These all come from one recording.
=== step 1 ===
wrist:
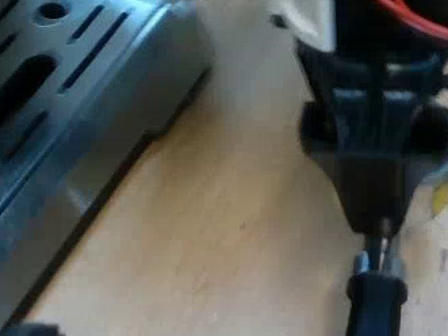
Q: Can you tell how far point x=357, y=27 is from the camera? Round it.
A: About 0.29 metres.
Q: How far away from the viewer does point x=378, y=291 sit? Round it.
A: About 0.32 metres.
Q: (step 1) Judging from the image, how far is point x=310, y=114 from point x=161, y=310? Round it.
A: About 0.14 metres.
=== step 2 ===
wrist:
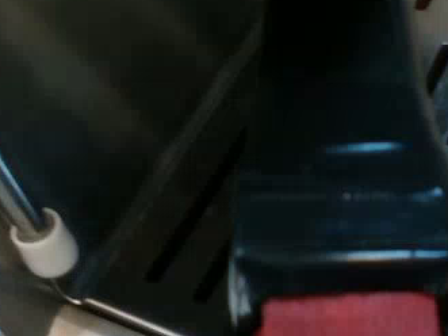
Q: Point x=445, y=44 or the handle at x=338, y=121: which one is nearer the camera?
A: The handle at x=338, y=121.
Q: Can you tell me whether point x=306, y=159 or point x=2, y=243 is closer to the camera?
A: Point x=306, y=159.
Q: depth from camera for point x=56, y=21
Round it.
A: About 0.20 metres.
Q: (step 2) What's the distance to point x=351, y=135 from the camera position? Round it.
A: About 0.10 metres.
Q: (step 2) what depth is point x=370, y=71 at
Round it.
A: About 0.11 metres.
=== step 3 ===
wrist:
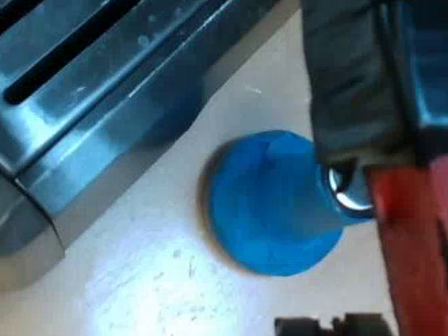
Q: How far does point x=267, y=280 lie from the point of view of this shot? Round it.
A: About 0.29 metres.
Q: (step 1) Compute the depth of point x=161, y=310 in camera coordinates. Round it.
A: About 0.41 metres.
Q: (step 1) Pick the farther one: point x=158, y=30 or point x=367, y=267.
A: Point x=158, y=30.
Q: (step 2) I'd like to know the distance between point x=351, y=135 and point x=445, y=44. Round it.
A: About 0.20 metres.
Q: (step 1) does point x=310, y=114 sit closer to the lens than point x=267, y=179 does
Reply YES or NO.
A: YES.
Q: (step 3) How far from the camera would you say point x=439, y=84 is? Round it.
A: About 0.09 metres.
